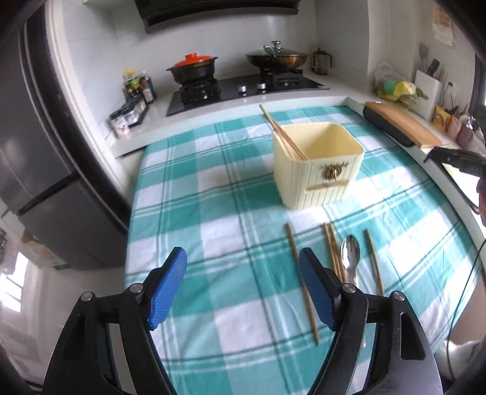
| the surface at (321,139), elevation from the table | 83 mm |
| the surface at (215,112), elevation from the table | 52 mm |
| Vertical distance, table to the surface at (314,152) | 47 mm |
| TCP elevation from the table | 190 mm |
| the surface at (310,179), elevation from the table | 82 mm |
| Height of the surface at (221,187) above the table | 0 mm |
